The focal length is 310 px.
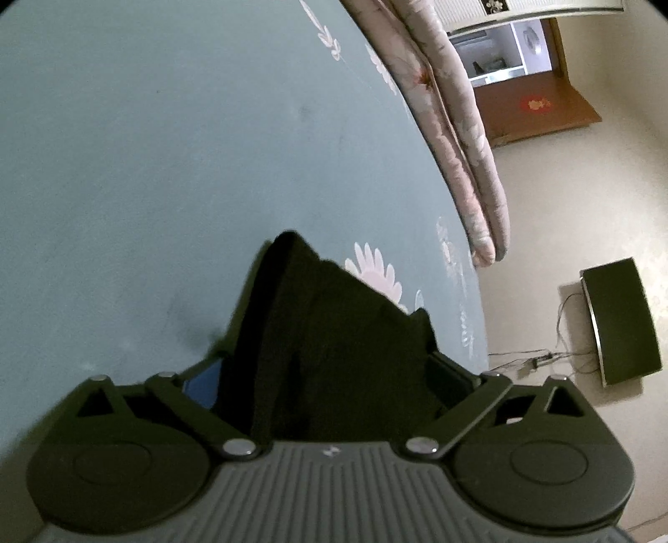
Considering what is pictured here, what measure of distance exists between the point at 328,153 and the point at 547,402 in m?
0.251

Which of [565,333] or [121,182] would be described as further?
[565,333]

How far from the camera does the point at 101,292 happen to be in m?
0.089

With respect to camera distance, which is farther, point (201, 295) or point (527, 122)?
point (527, 122)

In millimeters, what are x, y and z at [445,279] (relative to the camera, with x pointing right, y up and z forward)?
(230, 6, 600)

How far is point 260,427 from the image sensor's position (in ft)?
0.436

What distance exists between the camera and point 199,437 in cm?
6.6

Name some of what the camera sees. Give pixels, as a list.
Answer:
- dark box (622, 322)

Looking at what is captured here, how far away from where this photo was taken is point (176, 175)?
0.409 feet

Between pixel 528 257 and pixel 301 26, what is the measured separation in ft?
6.552

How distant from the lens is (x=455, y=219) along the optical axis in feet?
3.104

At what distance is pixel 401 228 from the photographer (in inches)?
15.58

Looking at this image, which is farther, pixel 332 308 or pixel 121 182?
pixel 332 308

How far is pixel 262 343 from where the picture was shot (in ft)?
0.462

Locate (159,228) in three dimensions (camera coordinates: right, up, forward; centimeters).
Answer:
(-7.1, 2.2, 11.4)

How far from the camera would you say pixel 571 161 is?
70.18 inches

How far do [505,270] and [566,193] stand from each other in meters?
0.820

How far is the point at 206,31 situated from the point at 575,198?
2451 millimetres
